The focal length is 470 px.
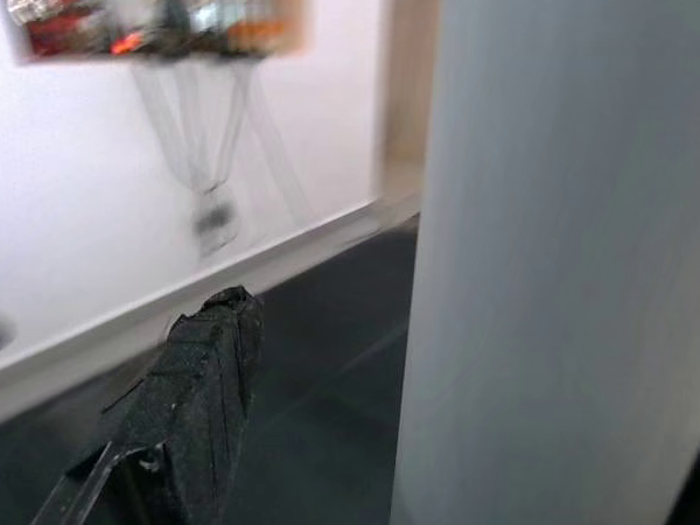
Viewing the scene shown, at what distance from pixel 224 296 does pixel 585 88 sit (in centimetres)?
7.8

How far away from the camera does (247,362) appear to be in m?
0.090

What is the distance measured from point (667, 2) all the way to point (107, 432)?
0.073 m

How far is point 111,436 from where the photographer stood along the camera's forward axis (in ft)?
0.205

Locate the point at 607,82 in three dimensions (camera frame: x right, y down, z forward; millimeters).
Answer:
(16, -12, 30)

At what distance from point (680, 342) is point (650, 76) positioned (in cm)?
2.2

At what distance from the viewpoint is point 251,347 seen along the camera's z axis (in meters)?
0.094

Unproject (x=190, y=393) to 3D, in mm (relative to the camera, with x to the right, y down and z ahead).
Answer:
(-22, 19, 67)

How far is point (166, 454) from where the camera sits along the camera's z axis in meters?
0.061

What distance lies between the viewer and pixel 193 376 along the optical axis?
0.069 m

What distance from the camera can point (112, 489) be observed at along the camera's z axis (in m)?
0.058

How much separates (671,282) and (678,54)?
1.6cm

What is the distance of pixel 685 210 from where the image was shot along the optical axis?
32 millimetres

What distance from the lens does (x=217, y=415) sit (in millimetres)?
75

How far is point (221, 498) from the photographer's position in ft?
0.238

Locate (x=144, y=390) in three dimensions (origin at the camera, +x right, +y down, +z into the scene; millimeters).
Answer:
(-30, 18, 68)
